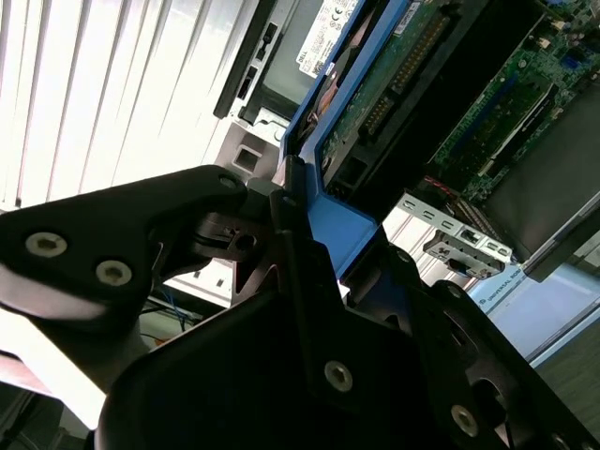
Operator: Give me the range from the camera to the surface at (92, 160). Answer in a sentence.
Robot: The z-distance from the camera to the surface at (92, 160) is 19.9 inches.
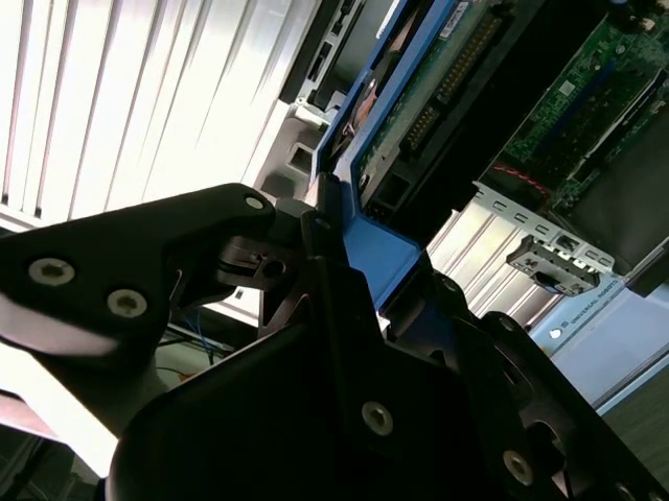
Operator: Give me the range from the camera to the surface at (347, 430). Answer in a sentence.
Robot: The z-distance from the camera to the surface at (347, 430) is 2.5 inches.
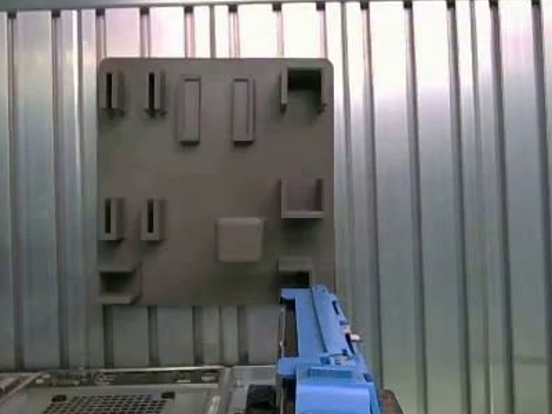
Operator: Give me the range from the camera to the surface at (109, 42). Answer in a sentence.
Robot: The z-distance from the camera to the surface at (109, 42) is 19.0 inches.
